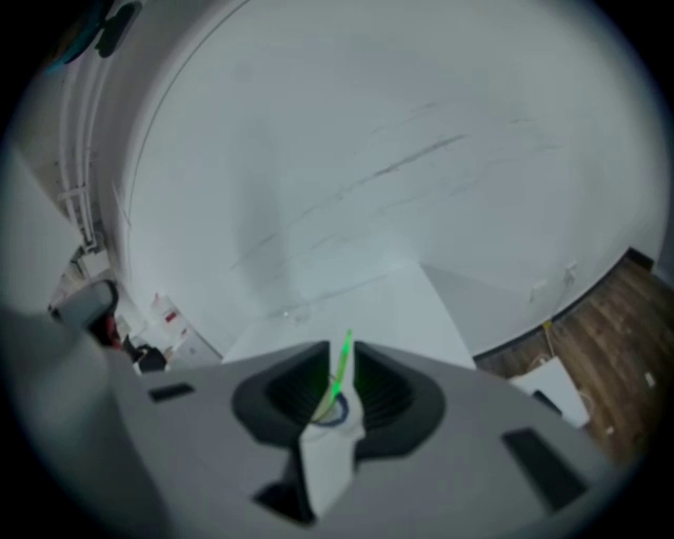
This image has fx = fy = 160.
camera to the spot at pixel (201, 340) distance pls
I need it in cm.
117.5
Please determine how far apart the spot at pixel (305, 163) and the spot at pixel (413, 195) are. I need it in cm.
33.5
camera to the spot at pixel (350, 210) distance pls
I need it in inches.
18.6
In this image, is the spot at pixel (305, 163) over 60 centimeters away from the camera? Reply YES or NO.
NO
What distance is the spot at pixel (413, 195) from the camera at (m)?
0.415
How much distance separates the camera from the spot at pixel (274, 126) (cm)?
38.8
